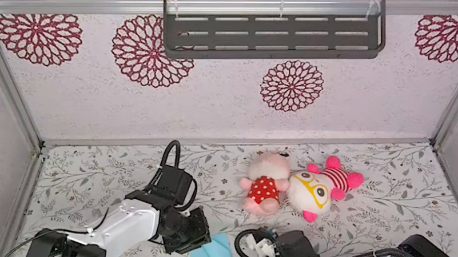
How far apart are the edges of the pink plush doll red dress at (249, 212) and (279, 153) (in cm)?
17.5
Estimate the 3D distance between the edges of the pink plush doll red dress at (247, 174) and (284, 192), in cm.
10.9
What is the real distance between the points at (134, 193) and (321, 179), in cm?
51.4
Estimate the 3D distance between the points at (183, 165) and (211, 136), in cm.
14.4
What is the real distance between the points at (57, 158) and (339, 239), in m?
0.798
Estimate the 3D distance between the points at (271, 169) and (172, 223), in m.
0.406
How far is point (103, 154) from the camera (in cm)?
121.5
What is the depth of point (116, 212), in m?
0.650
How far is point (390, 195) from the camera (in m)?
1.125
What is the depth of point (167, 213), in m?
0.721
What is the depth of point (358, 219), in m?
1.073
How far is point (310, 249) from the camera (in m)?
0.803
